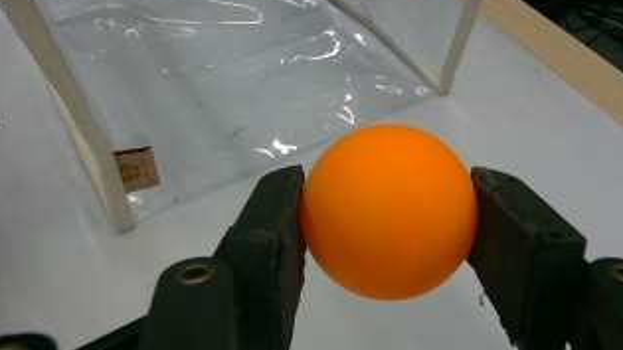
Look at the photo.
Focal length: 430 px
The estimated width of the orange ball is 33 mm.
In the depth comparison of the small tan tag and the orange ball, the closer one is the orange ball.
